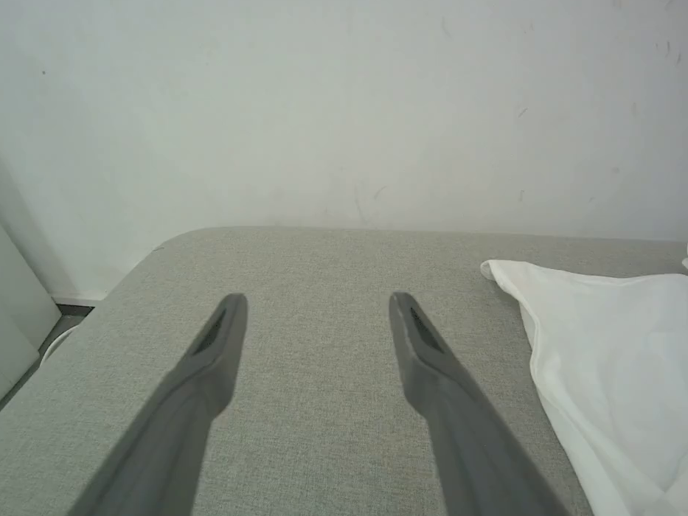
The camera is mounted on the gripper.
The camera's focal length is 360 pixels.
Please report the distance between the lens and the garment at 659,364. -> 0.259 meters.
Please report the distance between the lens and the point at 543,297. -> 0.325 meters.
Please report the distance between the lens and the point at 488,17. -> 0.446 meters.
